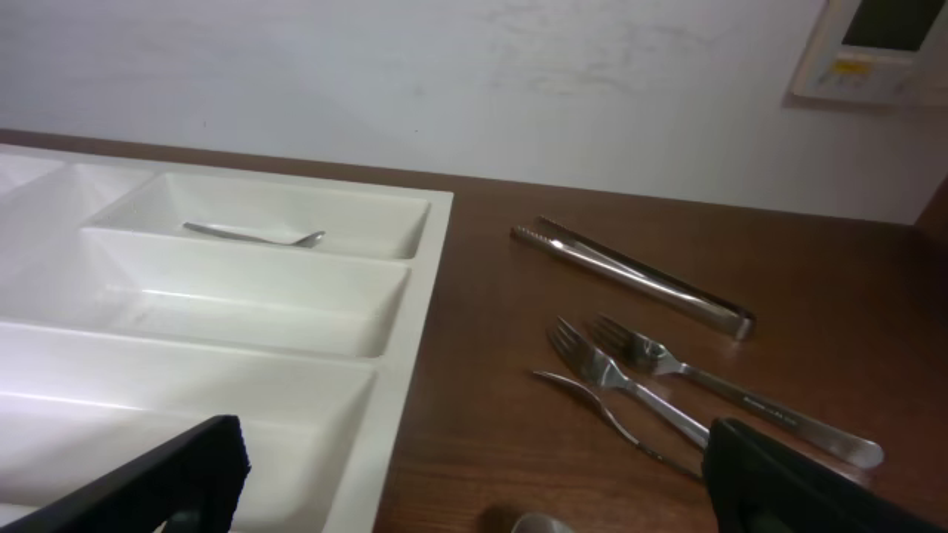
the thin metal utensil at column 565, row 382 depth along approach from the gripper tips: 19.0 cm
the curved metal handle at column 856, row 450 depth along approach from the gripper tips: 14.6 cm
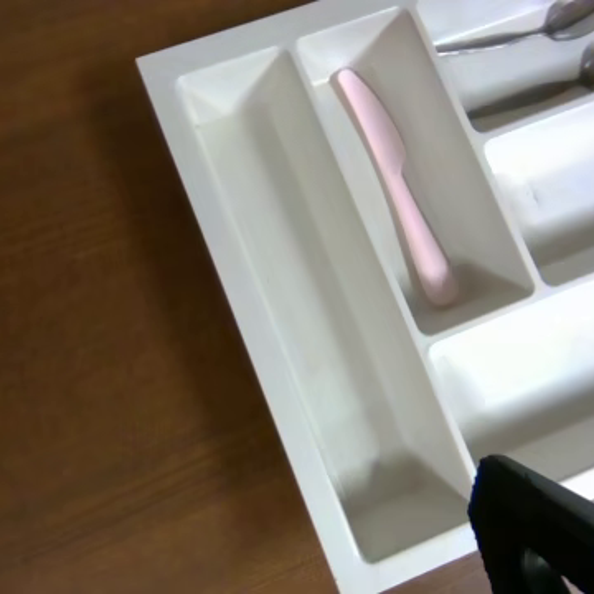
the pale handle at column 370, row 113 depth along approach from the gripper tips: 31.9 cm
